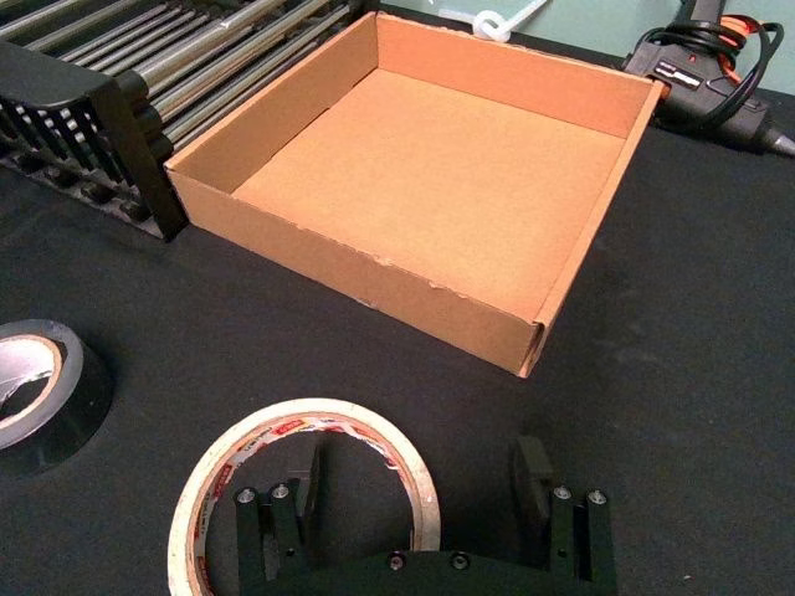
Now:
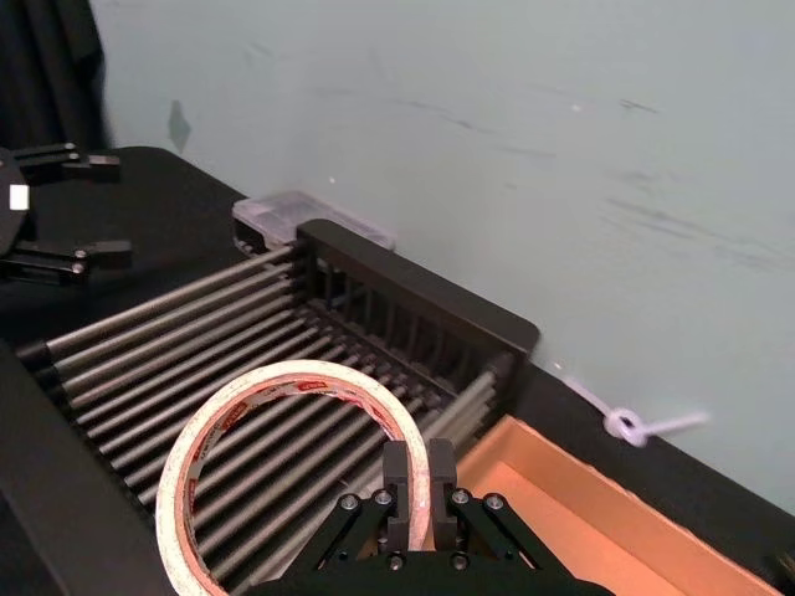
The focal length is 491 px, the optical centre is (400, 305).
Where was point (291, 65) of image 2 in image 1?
out of view
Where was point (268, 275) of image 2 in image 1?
out of view
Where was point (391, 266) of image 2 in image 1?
out of view
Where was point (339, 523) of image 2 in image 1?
on the gripper
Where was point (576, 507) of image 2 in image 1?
[444, 78]
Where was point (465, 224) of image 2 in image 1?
out of view
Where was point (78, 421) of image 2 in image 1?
out of view
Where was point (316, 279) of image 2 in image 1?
out of view
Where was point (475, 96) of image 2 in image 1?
out of view
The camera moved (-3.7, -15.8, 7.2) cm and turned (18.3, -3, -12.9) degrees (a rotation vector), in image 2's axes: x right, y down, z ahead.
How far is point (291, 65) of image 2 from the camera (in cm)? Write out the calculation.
In image 1: out of view, so can't triangulate
Estimated depth ≈ 50.5 cm
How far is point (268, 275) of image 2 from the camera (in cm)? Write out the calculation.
In image 1: out of view, so can't triangulate
Estimated depth ≈ 38.9 cm
